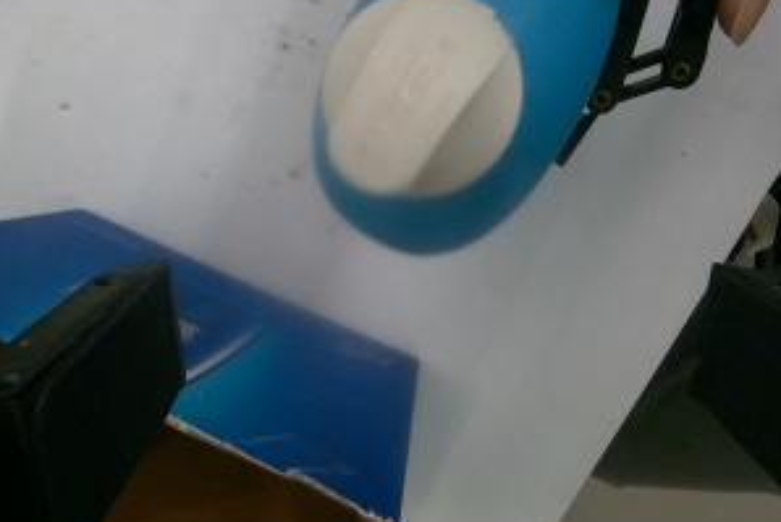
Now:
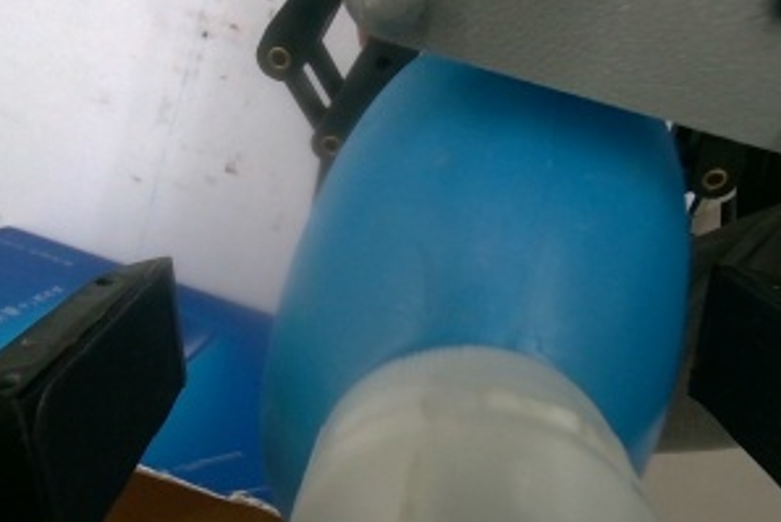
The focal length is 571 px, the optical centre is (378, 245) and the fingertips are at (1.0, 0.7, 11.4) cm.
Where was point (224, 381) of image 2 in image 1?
[270, 375]
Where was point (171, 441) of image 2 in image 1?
[232, 418]
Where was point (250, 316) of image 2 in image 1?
[299, 316]
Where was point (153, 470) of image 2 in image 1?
[219, 441]
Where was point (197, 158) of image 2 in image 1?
[264, 161]
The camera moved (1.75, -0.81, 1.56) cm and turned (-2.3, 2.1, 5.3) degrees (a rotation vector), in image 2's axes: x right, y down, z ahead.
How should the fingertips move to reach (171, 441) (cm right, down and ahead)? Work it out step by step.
Same point in image 1: (232, 418)
Lens distortion: small
With the camera's turn undone = (232, 418) rotated by (2.3, -2.1, -5.3) degrees = (227, 408)
Shift in x = 227 − 171 = 56 px
Pixels from centre = 227 − 378 = -151 px
Depth = (focal length × move right − pixels from centre × move ahead) ÷ shift = (571 × 1.75 − (-151) × 1.56) ÷ 56 = (999.25 − (-235.56)) ÷ 56 = 1234.81 ÷ 56 = 22.1 cm
Right of the camera = (x − centre x) × depth ÷ focal length = (171 − 378) × 22.1 ÷ 571 = -8.0 cm
Down from the camera = (y − centre y) × depth ÷ focal length = (441 − 245) × 22.1 ÷ 571 = 7.6 cm
From the fingertips = (right, down, depth) − fingertips = (-8.0, 7.6, 22.1) − (1.0, 0.7, 11.4) = (-9.0, 6.9, 10.7) cm
Between the fingers? no
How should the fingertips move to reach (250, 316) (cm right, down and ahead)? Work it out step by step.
Same point in image 1: (299, 316)
Lens distortion: small
With the camera's turn undone = (299, 316) rotated by (2.3, -2.1, -5.3) degrees = (284, 301)
Shift in x = 284 − 250 = 34 px
Pixels from centre = 284 − 378 = -94 px
Depth = (focal length × move right − pixels from centre × move ahead) ÷ shift = (571 × 1.75 − (-94) × 1.56) ÷ 34 = (999.25 − (-146.64)) ÷ 34 = 1145.89 ÷ 34 = 33.7 cm
Right of the camera = (x − centre x) × depth ÷ focal length = (250 − 378) × 33.7 ÷ 571 = -7.6 cm
Down from the camera = (y − centre y) × depth ÷ focal length = (316 − 245) × 33.7 ÷ 571 = 4.2 cm
From the fingertips = (right, down, depth) − fingertips = (-7.6, 4.2, 33.7) − (1.0, 0.7, 11.4) = (-8.6, 3.5, 22.3) cm
Between the fingers? no
